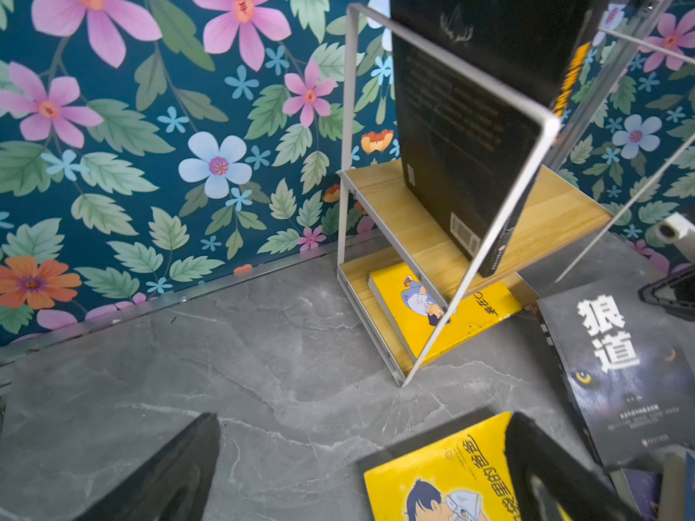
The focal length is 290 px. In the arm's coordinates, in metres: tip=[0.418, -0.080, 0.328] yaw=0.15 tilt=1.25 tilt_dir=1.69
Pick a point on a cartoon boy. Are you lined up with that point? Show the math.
Cartoon boy: at (417, 299)
Spot straight below the gripper: below the picture
Gap right in the picture ≈ 0.107 m
Gap up in the picture ≈ 0.247 m
Picture right, in the arm's axes = (cos(yaw), sin(yaw)) = (cos(0.15), sin(0.15)) = (0.989, 0.149)
Picture up, in the arm's axes = (-sin(yaw), cos(yaw)) = (-0.149, 0.989)
Move = gap right × picture right + gap up × picture up = 0.107 × (0.989, 0.149) + 0.247 × (-0.149, 0.989) = (0.069, 0.260) m
Target = tip + move = (0.418, -0.080) + (0.069, 0.260) = (0.487, 0.180) m
Length of the move = √(0.069² + 0.260²) = 0.269 m
Lined up (within 0.02 m)? 0.269 ≥ 0.02, so no
